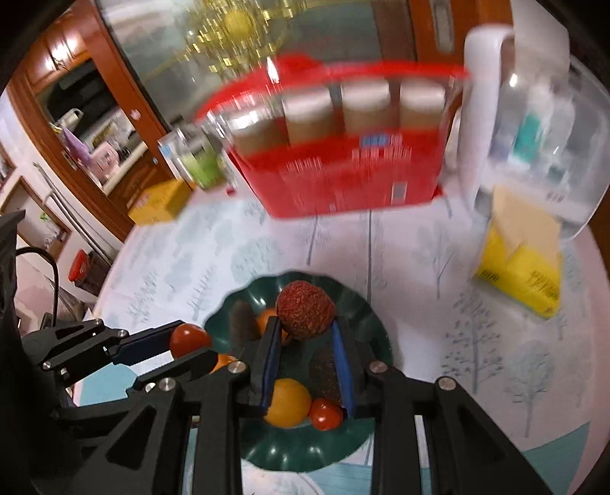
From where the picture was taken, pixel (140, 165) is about 111 centimetres away.
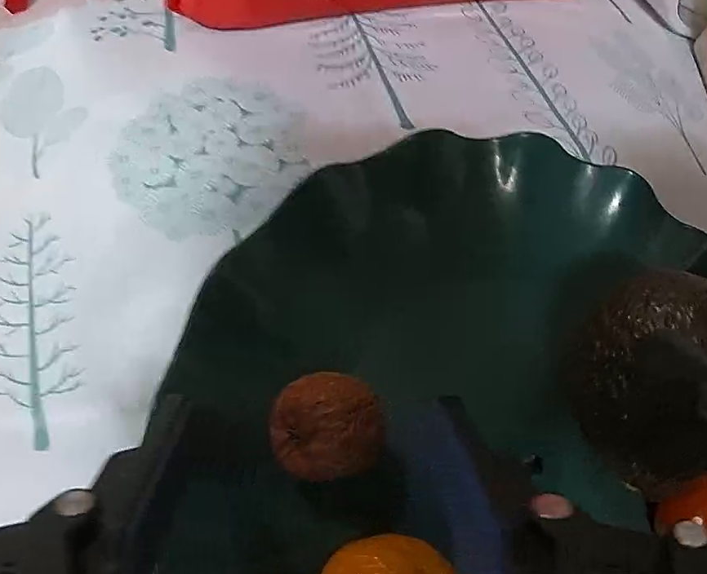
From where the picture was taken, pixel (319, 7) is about 23 centimetres away.
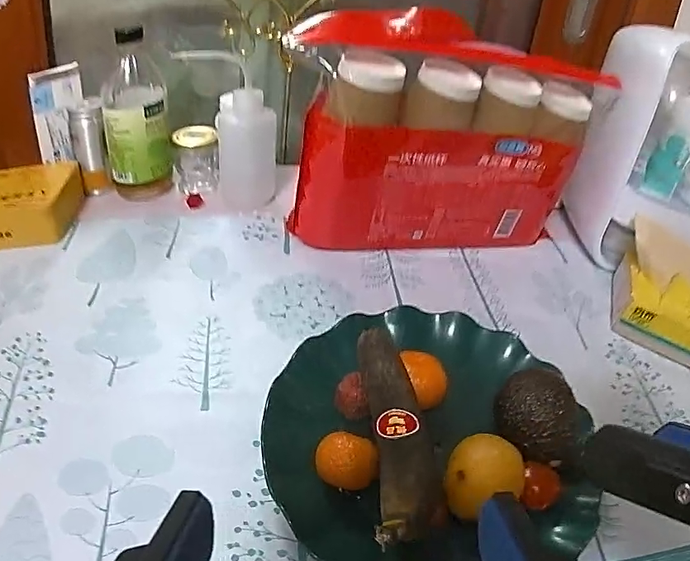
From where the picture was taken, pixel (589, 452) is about 13 centimetres away.
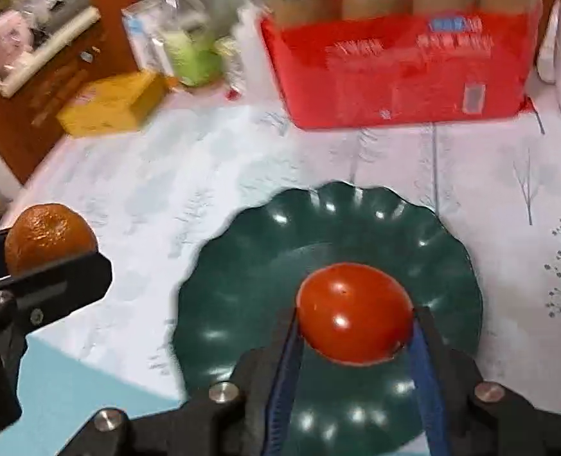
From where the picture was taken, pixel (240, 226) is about 36 centimetres away.
